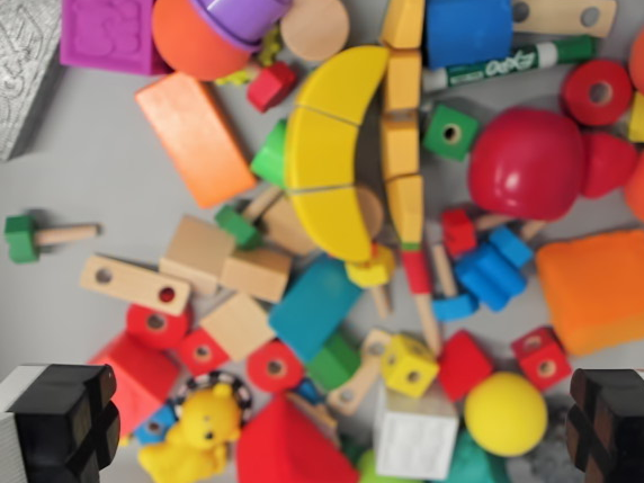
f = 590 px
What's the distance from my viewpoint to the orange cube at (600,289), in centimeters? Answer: Depth: 40.4 cm.
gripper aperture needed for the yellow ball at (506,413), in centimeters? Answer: Approximately 5.9 cm.
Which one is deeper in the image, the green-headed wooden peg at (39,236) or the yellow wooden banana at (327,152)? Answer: I think the green-headed wooden peg.
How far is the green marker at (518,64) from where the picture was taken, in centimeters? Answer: About 38.6 cm.
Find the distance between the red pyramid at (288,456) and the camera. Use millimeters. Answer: I'd say 411 mm.
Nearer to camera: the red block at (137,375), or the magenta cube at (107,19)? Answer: I'd say the magenta cube.
